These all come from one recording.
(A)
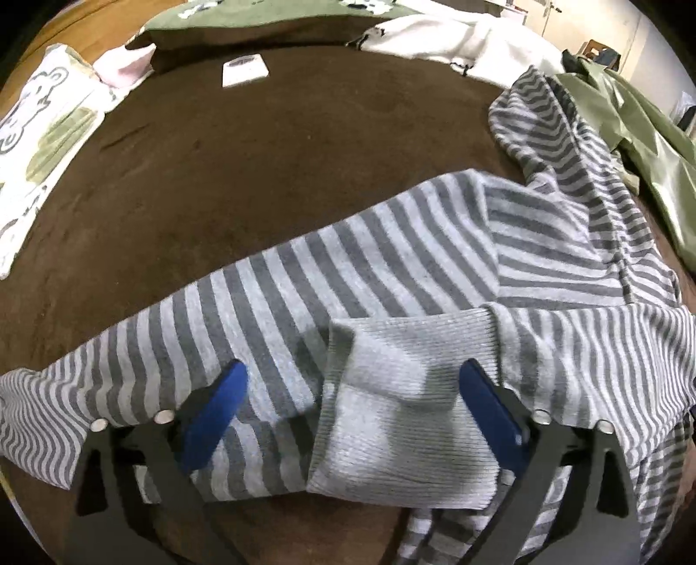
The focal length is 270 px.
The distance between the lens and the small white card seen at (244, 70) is 320 millimetres.
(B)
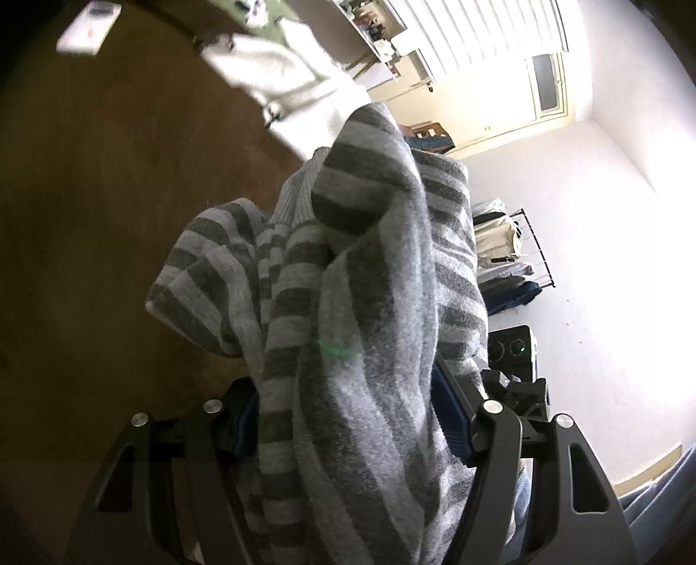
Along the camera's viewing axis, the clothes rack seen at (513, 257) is 1491 millimetres out.
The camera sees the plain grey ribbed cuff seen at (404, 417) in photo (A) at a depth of 102 millimetres.
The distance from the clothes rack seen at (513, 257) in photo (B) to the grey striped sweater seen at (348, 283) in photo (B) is 1786 millimetres.
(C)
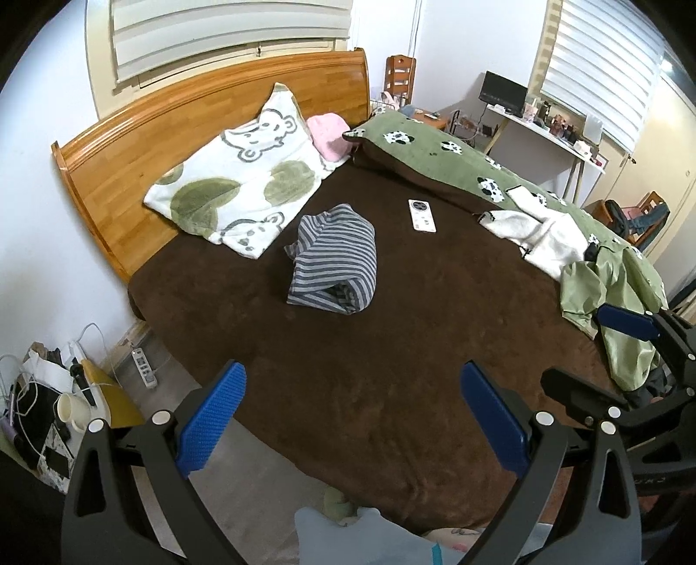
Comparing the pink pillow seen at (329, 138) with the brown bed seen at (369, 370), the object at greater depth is the pink pillow.
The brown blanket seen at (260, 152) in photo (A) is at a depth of 211 millimetres.
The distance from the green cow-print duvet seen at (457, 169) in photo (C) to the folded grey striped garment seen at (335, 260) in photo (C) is 663 millimetres.
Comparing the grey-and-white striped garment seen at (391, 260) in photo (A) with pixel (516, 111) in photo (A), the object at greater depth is pixel (516, 111) in photo (A).
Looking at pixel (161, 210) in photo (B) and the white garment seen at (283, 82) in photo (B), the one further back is the white garment seen at (283, 82) in photo (B).
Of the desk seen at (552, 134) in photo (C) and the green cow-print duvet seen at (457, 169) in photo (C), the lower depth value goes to the green cow-print duvet.
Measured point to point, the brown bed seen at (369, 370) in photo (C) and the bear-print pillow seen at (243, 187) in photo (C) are 650 millimetres apart.
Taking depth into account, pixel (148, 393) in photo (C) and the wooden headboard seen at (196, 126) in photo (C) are 1017 millimetres apart.
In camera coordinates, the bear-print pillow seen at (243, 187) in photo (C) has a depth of 749 millimetres.
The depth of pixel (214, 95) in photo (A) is 278 millimetres.
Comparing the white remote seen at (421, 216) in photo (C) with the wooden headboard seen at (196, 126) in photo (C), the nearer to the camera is the wooden headboard.
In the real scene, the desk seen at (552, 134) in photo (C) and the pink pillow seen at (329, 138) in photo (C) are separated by 1681 millimetres, point to point.
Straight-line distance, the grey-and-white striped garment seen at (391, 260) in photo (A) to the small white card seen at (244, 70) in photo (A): 450 millimetres.
